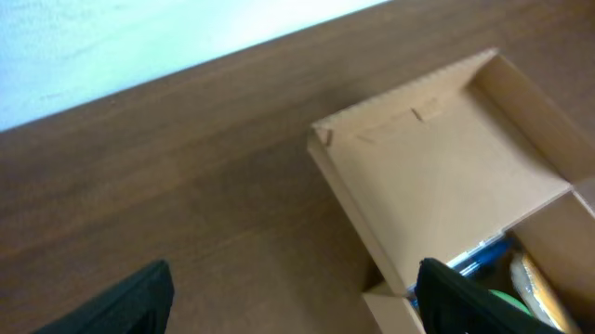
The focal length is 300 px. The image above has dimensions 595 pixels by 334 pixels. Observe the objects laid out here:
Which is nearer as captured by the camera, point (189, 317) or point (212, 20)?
point (189, 317)

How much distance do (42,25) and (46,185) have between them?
0.543 ft

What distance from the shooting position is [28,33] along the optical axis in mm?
287

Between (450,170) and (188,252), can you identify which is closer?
(450,170)

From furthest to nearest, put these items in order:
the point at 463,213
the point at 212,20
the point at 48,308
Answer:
the point at 212,20 → the point at 48,308 → the point at 463,213

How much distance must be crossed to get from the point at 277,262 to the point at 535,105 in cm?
28.7

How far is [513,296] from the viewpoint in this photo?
307 mm

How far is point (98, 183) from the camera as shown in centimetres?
33.5

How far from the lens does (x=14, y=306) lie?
0.286m

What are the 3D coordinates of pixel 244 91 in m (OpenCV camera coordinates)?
(-0.068, -0.099, 0.392)

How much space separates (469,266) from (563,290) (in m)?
0.113

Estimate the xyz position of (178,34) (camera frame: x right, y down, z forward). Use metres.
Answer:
(-0.144, -0.161, 0.363)

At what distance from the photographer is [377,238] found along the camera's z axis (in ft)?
0.758

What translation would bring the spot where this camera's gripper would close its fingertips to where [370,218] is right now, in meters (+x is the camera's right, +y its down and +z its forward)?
(0.058, 0.006, 0.141)

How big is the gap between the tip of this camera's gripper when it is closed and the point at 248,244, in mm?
238

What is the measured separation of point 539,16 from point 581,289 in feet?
1.390

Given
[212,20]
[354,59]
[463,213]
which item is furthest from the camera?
[354,59]

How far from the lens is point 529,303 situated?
0.891ft

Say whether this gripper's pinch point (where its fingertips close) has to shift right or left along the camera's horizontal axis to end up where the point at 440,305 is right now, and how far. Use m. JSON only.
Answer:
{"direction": "right", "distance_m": 0.040}

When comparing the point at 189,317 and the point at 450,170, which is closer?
the point at 450,170

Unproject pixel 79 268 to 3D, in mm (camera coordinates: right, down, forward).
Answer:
(-220, 103, 302)

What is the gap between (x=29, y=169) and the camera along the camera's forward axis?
0.335m

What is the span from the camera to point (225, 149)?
1.182 ft

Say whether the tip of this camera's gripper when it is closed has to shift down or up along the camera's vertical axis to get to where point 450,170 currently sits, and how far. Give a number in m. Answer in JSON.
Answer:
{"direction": "up", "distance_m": 0.031}

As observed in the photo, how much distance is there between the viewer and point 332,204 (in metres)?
0.346

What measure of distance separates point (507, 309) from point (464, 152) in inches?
9.22

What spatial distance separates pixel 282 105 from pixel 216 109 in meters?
0.083
